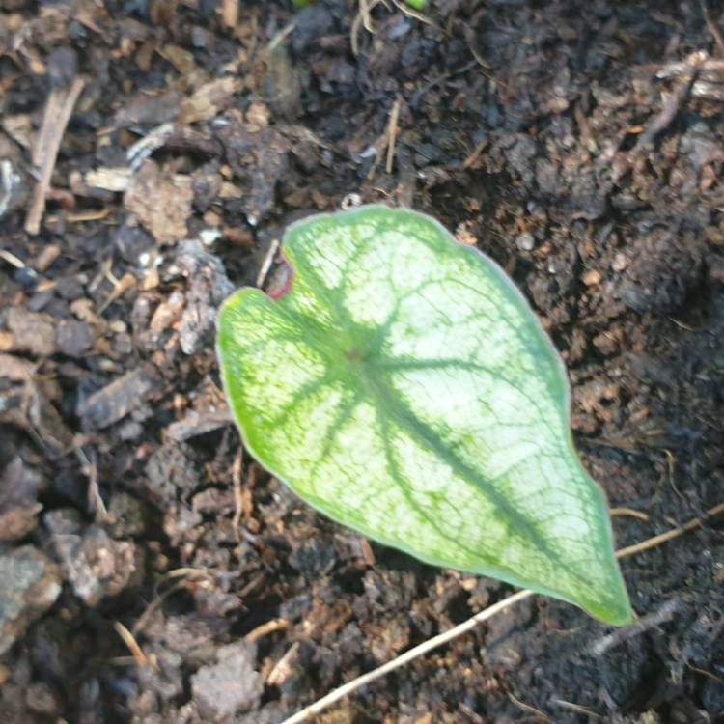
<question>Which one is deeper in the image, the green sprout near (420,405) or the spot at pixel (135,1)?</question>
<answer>The spot at pixel (135,1).</answer>
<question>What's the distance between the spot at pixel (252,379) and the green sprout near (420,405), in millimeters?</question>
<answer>~19mm.</answer>
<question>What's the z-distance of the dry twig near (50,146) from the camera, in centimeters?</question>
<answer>~17.2cm.</answer>
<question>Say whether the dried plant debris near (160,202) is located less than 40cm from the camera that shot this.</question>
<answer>Yes.</answer>
